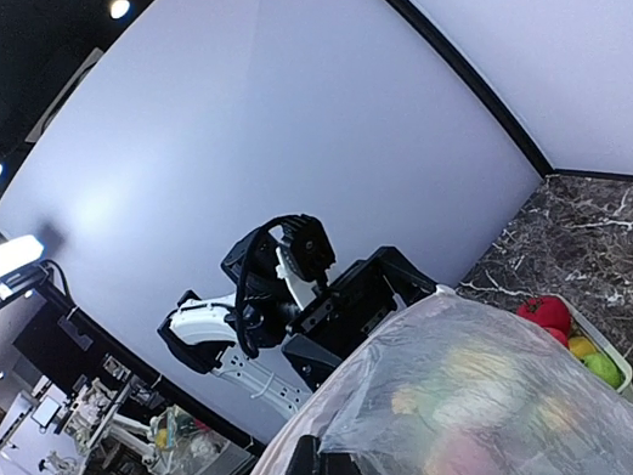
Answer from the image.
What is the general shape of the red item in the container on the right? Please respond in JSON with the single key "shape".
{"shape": "round"}

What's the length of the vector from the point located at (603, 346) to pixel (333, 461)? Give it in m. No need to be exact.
0.48 m

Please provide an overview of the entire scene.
A translucent plastic bag with colourful contents fills the lower foreground, and a black and white robotic arm is positioned behind it. To the right, a pale container holding red, yellow and green produce-like items rests on a dark, marbled surface. Plain pale walls form most of the backdrop, with further equipment visible at the lower left.

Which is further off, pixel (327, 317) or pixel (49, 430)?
Pixel (49, 430)

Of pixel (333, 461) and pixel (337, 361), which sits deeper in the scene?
Pixel (337, 361)

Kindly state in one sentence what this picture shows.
The picture shows a black and white robotic arm beside a translucent plastic bag, with a container of colourful produce-like items on a dark marbled surface.

